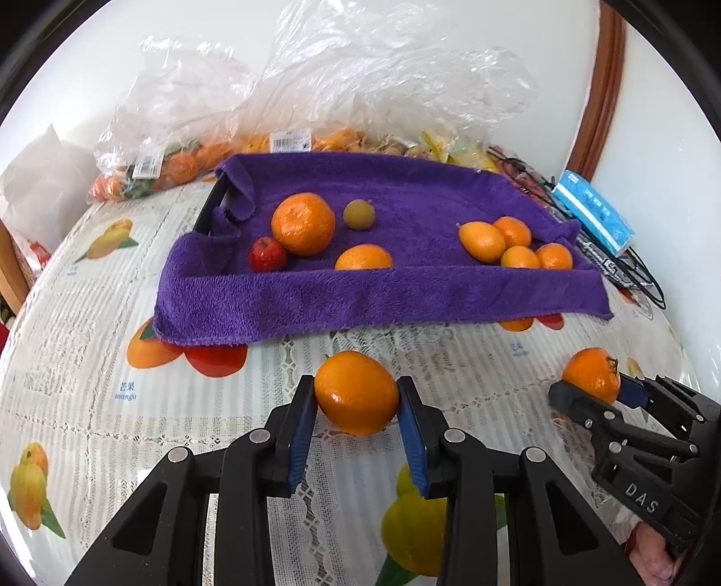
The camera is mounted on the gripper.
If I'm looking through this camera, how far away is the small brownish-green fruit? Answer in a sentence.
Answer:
Measured from the camera, the small brownish-green fruit is 0.207 metres away.
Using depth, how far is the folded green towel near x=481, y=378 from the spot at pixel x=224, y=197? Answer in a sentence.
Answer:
This image doesn't seem to have a folded green towel in it.
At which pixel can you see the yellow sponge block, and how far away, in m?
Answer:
No yellow sponge block in view, so I can't say.
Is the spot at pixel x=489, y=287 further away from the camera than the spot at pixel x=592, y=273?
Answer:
no
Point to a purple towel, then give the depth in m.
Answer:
x=360, y=293, 0.137 metres
